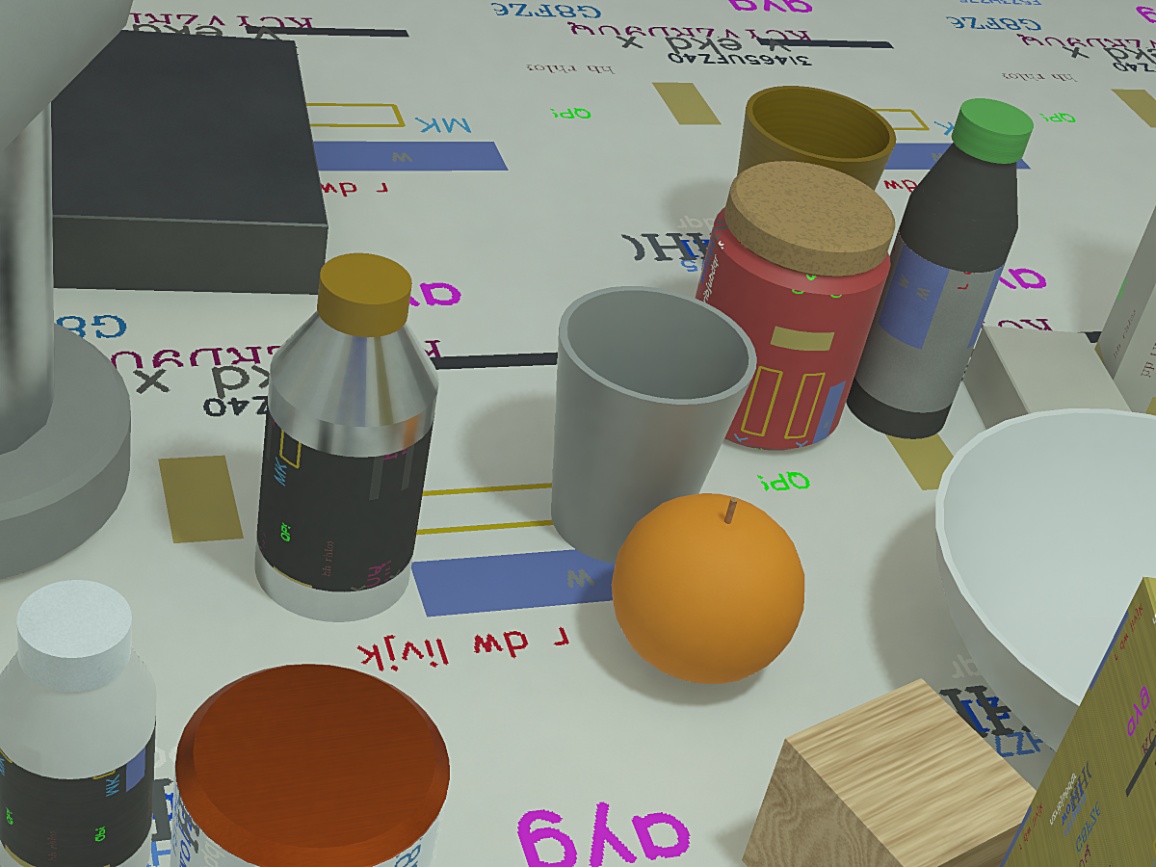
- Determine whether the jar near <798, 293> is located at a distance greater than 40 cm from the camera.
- yes
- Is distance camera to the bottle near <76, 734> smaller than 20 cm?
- no
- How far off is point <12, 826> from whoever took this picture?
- Its depth is about 50.4 cm.
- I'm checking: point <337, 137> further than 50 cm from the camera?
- yes
